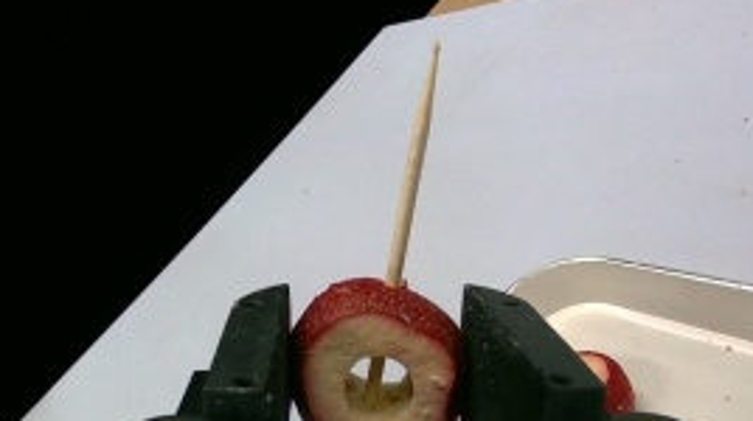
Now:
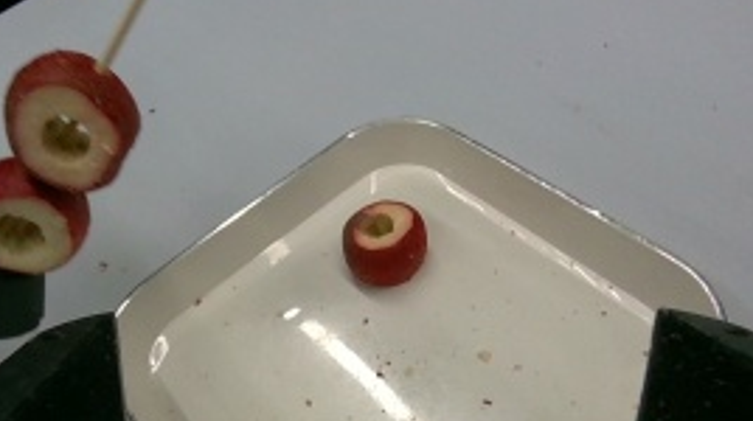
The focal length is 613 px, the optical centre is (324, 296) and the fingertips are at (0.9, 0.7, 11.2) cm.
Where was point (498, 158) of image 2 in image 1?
[678, 274]
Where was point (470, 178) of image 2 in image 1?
[652, 301]
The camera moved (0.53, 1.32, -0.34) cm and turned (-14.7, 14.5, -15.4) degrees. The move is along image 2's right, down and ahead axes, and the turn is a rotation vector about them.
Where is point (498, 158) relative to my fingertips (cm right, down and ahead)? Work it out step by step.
Same point in image 1: (678, 274)
Lens distortion: small
With the camera's turn undone = (678, 274) rotated by (14.7, -14.5, 15.4) degrees = (515, 193)
Parallax in y = 193 - 158 = 35 px
Pixels from centre = 193 - 296 = -103 px
Depth = (focal length * move down - pixels from centre * move ahead) / parallax = (613 * 1.32 - (-103) * (-0.34)) / 35 = (809.16 - 35.02) / 35 = 774.14 / 35 = 22.1 cm
Right of the camera = (x - centre x) * depth / focal length = (498 - 324) * 22.1 / 613 = 6.3 cm
Down from the camera = (y - centre y) * depth / focal length = (158 - 296) * 22.1 / 613 = -5.0 cm
Offset = (right, down, depth) - fingertips = (6.3, -5.0, 22.1) - (0.9, 0.7, 11.2) = (5.4, -5.7, 10.9) cm
Between the fingers? no
